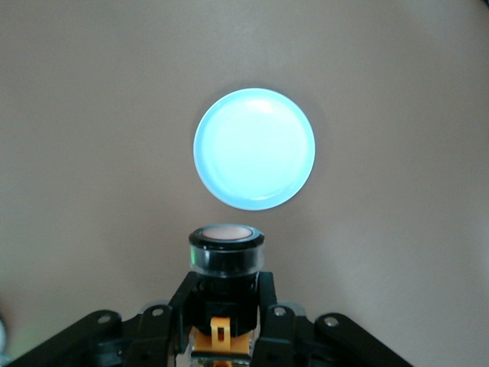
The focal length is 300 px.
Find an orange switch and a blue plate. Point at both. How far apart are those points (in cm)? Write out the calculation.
Orange switch: pixel (221, 345), depth: about 13.2 cm
Blue plate: pixel (254, 148), depth: about 46.8 cm
Difference across the image: about 13.3 cm
Depth difference = 46.8 - 13.2 = 33.6 cm
Total distance = sqrt(difference across the image^2 + depth difference^2) = sqrt(13.3^2 + 33.6^2) = 36.1 cm
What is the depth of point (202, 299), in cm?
13.2
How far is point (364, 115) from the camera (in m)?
0.457
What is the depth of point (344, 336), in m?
0.101
